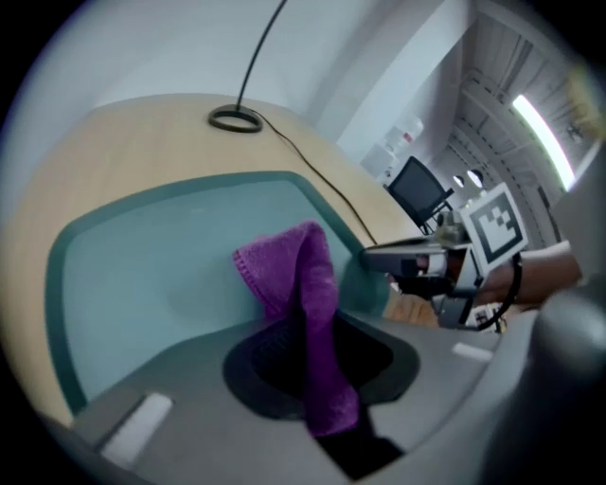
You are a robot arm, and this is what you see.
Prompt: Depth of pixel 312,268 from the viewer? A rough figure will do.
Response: 11 cm

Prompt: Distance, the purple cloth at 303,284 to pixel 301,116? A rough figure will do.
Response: 103 cm

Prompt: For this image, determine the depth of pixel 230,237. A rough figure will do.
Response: 13 cm

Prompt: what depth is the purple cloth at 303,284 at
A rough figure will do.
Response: 11 cm

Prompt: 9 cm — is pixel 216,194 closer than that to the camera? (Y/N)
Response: N

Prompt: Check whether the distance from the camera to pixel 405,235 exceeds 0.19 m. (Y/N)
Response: Y

